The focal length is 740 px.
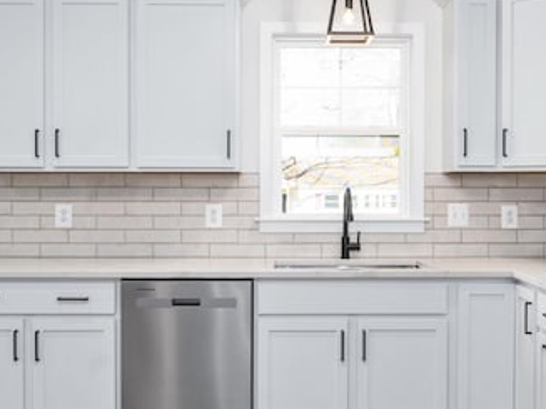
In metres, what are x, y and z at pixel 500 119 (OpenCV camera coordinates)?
(1.13, -0.42, 3.61)

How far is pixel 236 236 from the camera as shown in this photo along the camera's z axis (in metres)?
4.00

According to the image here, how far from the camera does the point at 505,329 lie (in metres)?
3.34

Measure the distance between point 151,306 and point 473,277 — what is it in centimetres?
147

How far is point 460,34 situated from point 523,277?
126 centimetres

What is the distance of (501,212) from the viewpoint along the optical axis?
3.95 meters

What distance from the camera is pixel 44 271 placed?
3385 millimetres

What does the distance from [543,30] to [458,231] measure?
1141 mm

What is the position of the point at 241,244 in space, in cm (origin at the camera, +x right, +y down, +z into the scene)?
(-17, 22, 400)

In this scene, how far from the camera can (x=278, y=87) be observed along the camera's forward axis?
4009mm

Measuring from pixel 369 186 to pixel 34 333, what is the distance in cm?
187

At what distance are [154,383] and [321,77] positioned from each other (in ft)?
6.04

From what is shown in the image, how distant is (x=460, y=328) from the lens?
336cm

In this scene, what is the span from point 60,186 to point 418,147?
1934 millimetres

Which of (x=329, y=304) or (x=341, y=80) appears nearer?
(x=329, y=304)

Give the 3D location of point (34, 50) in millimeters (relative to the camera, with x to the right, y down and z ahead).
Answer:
(-1170, -755, 3656)

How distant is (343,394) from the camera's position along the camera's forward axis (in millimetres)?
3385

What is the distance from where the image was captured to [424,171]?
13.0ft

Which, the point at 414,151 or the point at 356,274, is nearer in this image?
the point at 356,274

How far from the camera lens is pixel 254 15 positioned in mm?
3952

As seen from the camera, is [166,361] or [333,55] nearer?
[166,361]
